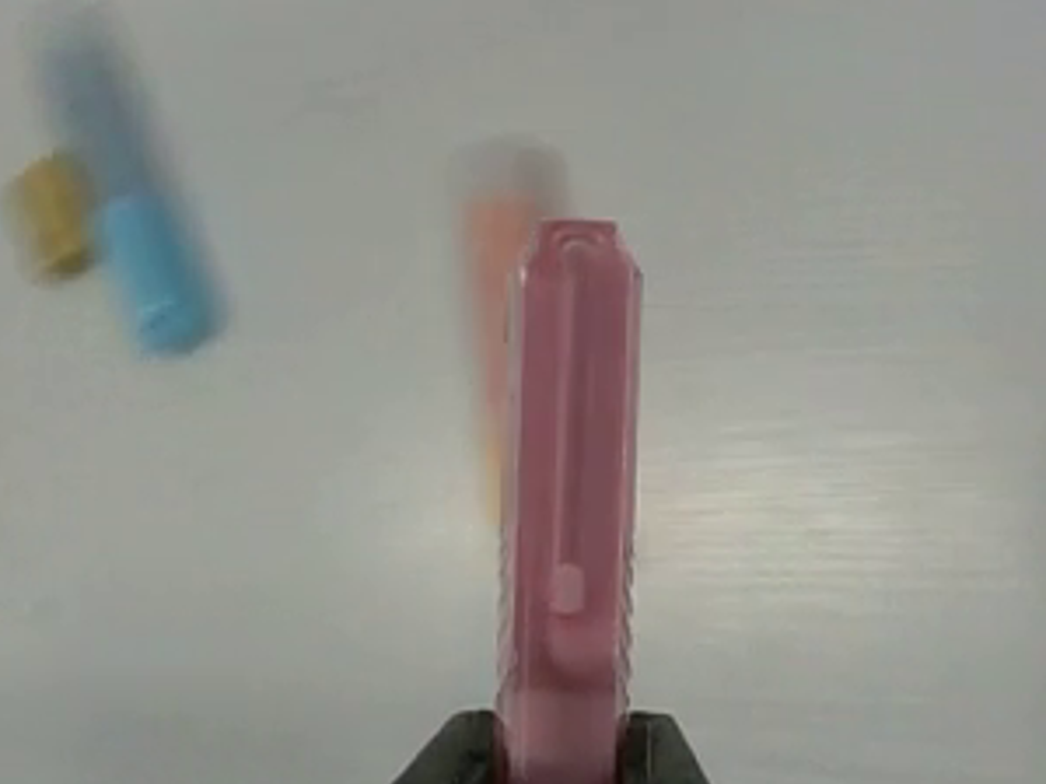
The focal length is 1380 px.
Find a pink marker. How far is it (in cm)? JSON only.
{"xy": [571, 327], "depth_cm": 12.4}
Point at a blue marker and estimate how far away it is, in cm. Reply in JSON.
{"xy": [145, 239], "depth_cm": 39.9}
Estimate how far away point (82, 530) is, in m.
0.43
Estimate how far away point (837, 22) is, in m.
0.33
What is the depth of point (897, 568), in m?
0.33
